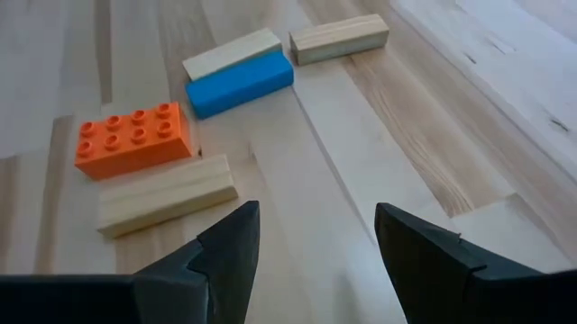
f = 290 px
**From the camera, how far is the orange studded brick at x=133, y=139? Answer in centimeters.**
~17.2 centimeters

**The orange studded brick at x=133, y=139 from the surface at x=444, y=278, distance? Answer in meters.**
~0.172 meters

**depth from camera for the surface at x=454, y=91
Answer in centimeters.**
~20.6 centimeters

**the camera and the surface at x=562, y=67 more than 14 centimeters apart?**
yep

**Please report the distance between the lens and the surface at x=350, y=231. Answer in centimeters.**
~15.7 centimeters

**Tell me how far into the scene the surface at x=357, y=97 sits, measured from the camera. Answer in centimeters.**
~20.9 centimeters

